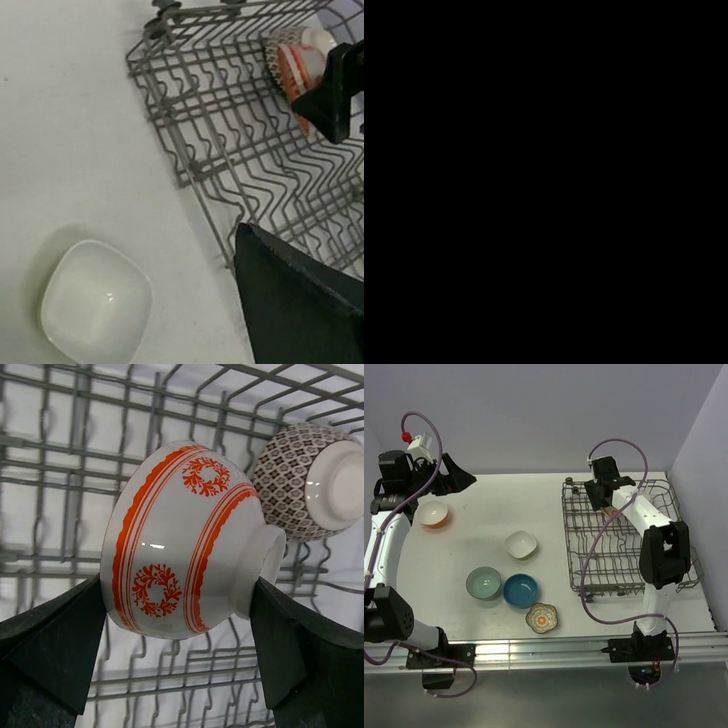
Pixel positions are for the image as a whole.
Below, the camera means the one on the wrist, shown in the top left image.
Width-wise, the white squarish bowl at 95,305 comes in at 9.6 cm.
Checking the rack at 278,182 against the white squarish bowl at 95,305, the one with less depth is the white squarish bowl.
